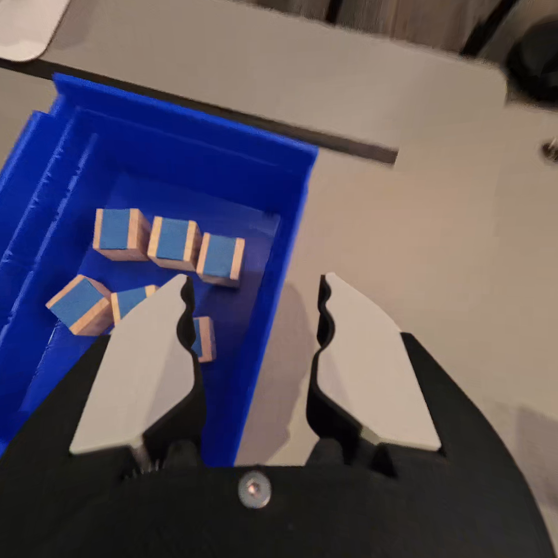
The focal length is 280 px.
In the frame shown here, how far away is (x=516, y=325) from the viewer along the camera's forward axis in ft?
1.16

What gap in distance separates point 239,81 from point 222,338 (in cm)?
30.7

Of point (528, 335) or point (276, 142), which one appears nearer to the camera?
point (276, 142)

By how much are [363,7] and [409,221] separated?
5.202ft

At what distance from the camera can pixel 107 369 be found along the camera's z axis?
0.244 feet

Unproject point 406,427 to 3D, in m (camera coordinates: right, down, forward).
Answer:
(0.028, 0.034, 0.065)

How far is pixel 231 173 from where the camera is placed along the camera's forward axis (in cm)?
26.9

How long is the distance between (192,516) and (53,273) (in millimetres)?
281

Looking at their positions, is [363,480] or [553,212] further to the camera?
[553,212]

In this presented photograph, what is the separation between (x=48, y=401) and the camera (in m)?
0.07

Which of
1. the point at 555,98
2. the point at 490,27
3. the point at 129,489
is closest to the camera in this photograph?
the point at 129,489

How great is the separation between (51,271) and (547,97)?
1898mm

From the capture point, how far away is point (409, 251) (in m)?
0.33

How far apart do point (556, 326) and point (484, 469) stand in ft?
1.36

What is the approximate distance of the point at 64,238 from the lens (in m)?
0.25

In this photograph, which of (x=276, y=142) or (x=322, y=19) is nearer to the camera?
(x=276, y=142)

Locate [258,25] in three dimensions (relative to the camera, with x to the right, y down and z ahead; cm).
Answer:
(-3.1, -32.2, 37.7)

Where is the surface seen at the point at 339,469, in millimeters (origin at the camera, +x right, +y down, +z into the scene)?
(11, 36, 53)

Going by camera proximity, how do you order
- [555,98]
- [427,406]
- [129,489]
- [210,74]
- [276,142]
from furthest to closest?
[555,98]
[210,74]
[276,142]
[427,406]
[129,489]

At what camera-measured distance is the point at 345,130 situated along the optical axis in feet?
1.17

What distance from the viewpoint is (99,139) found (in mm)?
262

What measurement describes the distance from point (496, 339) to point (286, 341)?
0.25m

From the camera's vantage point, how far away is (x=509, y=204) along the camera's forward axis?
0.39 meters
